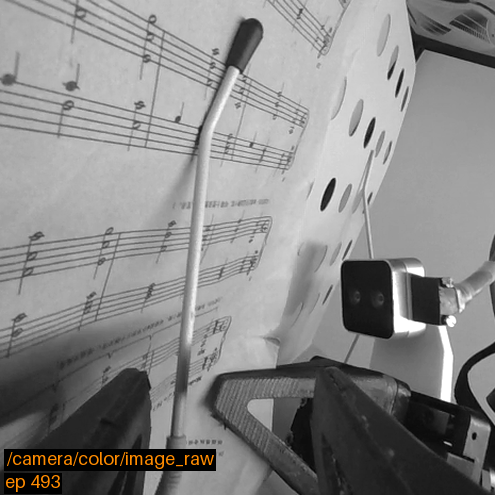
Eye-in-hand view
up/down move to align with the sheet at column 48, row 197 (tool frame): 4.8 cm up
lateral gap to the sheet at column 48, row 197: 3.3 cm to the left
